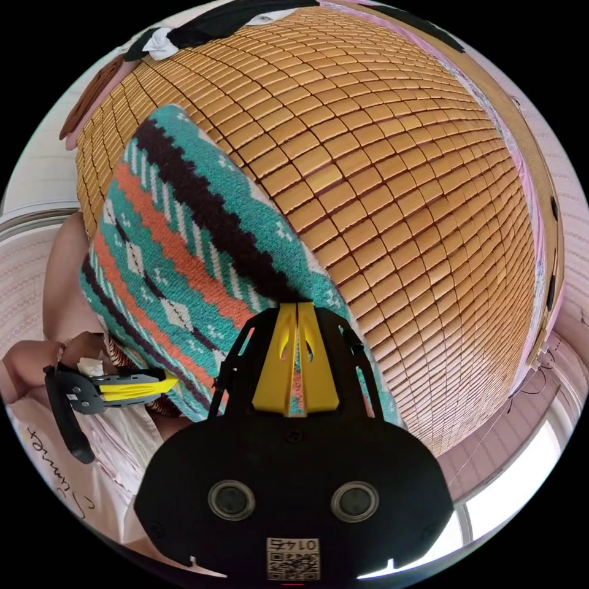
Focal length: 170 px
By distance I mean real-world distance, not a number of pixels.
the spot at column 221, row 198 / the spot at column 155, row 313 distance: 12.3 cm.
the spot at column 151, row 304 distance to camera: 13.1 cm.
range to the spot at column 221, row 198: 10.4 cm.
the spot at column 202, row 270 camera distance: 12.2 cm.
